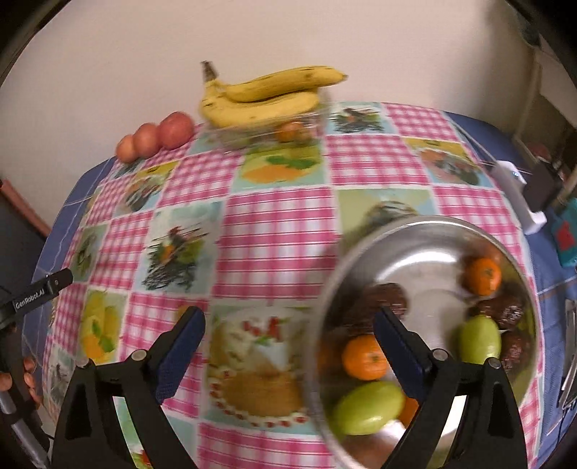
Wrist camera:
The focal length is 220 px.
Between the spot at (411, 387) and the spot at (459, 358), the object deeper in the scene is the spot at (459, 358).
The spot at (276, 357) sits 0.171 m from the camera.
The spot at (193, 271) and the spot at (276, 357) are 0.128 m apart.
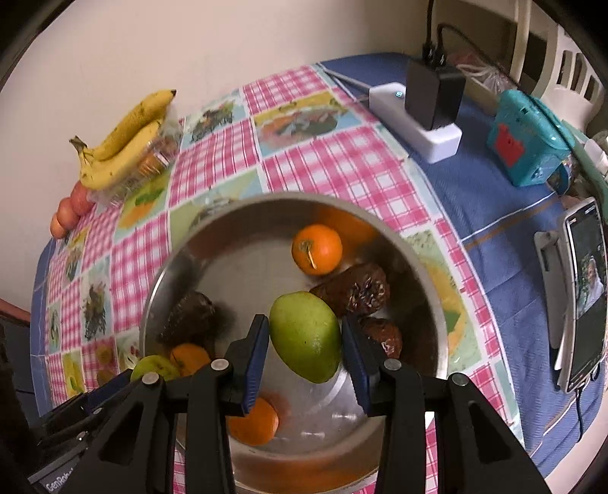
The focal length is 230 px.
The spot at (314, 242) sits 0.156 m from the camera.
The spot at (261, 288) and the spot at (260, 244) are 0.037 m apart.
